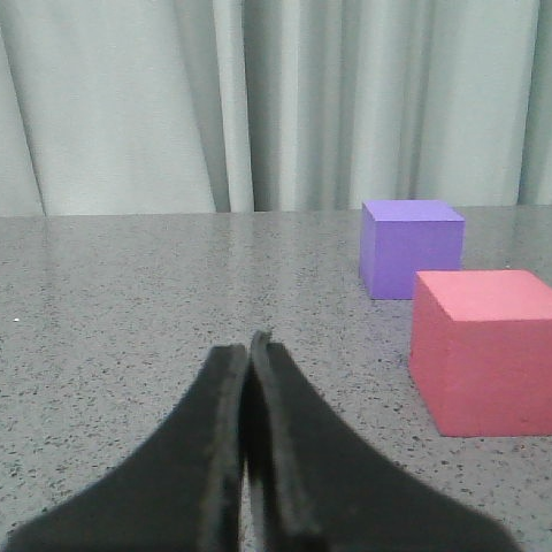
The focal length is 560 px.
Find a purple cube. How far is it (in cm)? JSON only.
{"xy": [409, 236], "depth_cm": 39.3}
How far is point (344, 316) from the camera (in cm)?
38.3
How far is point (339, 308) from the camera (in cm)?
39.6
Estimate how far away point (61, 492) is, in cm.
23.2
